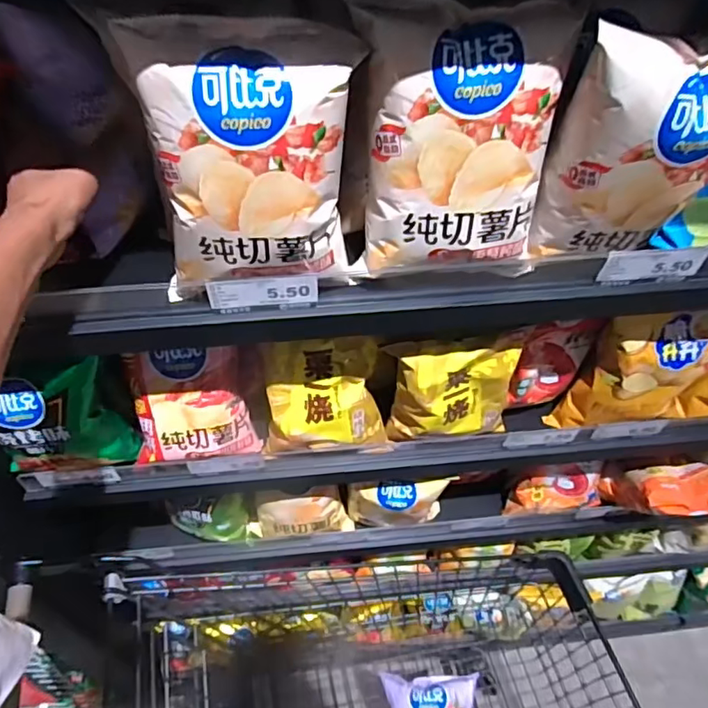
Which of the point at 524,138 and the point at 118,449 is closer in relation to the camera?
the point at 524,138

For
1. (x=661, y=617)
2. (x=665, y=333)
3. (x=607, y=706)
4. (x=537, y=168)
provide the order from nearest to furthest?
(x=537, y=168) < (x=665, y=333) < (x=607, y=706) < (x=661, y=617)

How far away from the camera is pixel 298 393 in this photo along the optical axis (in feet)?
1.998

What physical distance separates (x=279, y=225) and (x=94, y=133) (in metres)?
0.178

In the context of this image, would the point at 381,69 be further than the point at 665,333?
No

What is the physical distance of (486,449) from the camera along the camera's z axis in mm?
711

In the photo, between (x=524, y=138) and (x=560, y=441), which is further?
(x=560, y=441)

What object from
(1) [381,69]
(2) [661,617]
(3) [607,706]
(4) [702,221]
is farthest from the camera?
(2) [661,617]

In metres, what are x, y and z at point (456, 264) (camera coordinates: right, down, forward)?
(0.085, -0.074, 0.471)

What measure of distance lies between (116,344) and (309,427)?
8.89 inches

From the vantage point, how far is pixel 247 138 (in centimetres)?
35.2

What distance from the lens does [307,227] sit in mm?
406

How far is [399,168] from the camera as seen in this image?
0.401 meters

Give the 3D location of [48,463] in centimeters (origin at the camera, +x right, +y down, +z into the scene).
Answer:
(-34.8, 12.5, 61.0)

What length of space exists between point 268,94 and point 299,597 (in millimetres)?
966

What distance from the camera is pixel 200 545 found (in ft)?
2.860

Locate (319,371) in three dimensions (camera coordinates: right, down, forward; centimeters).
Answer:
(-3.8, 2.0, 60.1)

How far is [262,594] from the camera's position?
3.447ft

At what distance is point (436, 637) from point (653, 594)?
0.488 metres

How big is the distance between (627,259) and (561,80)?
18.0 cm

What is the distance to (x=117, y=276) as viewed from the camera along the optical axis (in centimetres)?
52.1

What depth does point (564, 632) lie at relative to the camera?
0.867 meters
